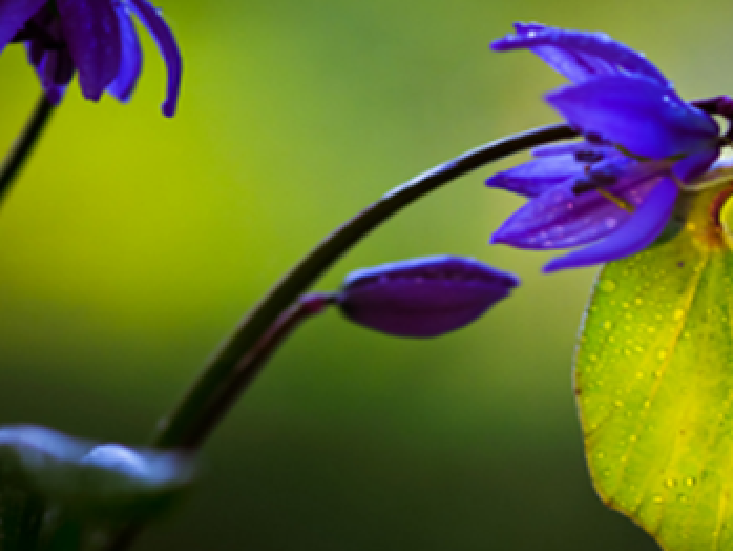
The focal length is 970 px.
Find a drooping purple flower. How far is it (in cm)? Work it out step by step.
Position in the image: (610, 152)
Edges: (570, 266), (639, 55)
Size in the image = √((639 - 570)² + (266 - 55)²) = 222 px
Physical size ≈ 1.5 cm
Distance from the camera = focal length × physical size / size in the image = 970 × 1.5 / 222 = 6.6 cm
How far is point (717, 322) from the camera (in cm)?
7.9
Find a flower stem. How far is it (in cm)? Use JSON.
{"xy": [278, 327], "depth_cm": 7.9}
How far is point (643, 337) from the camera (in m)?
0.077
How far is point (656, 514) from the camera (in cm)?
7.8
